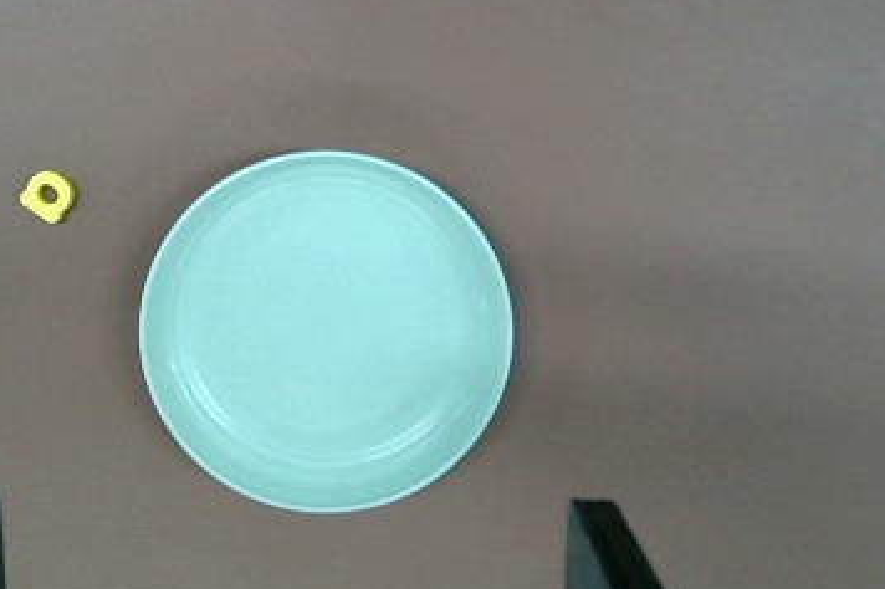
### From the tips of the fingers, how far forward along the approach axis is the green plate at (329, 334)?
Options: 50.2 in | 26.9 in | 14.4 in
14.4 in

